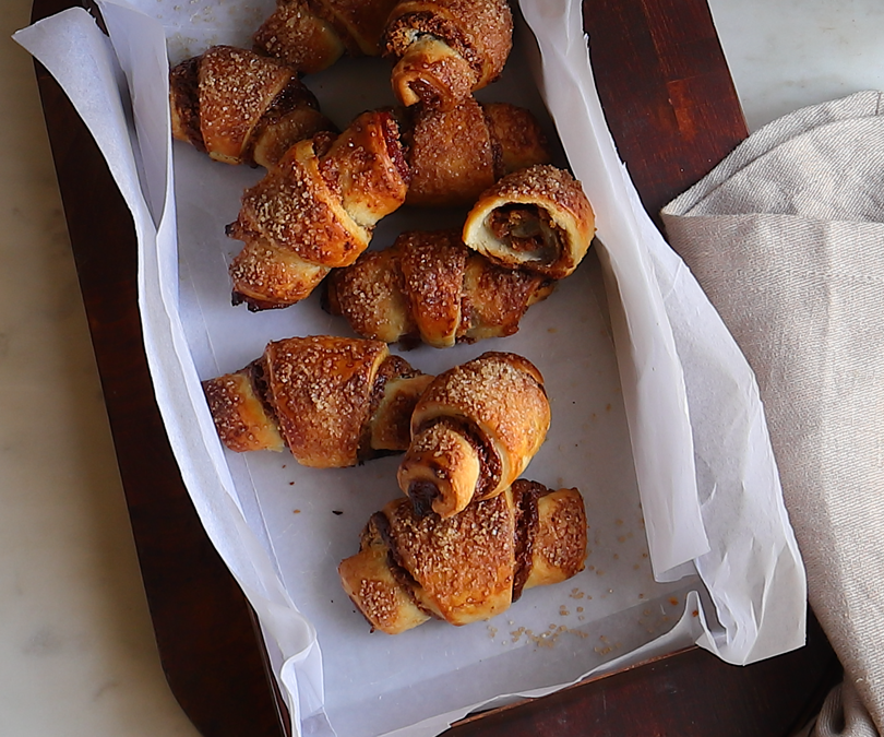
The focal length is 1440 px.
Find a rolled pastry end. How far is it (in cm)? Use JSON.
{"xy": [533, 222], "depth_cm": 43.0}
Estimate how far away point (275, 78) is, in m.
0.442
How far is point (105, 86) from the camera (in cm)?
43.6
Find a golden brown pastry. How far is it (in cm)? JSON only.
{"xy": [465, 557], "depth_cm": 41.9}
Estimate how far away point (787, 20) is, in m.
0.531
